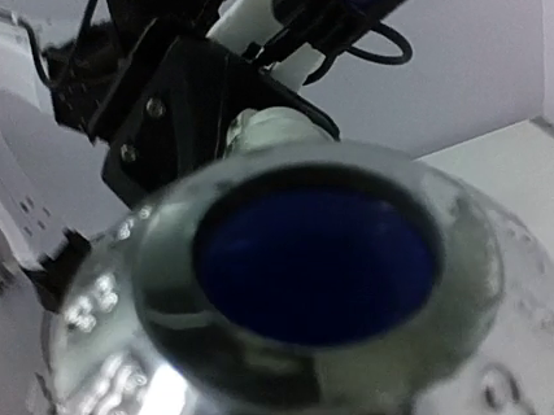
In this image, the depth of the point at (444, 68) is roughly 640 mm.
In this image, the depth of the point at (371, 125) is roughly 678 mm.
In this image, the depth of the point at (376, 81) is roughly 639 mm.
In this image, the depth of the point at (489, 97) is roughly 679 mm.
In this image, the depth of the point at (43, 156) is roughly 652 mm.
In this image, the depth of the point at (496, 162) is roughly 633 mm.
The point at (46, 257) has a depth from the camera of 471 mm.
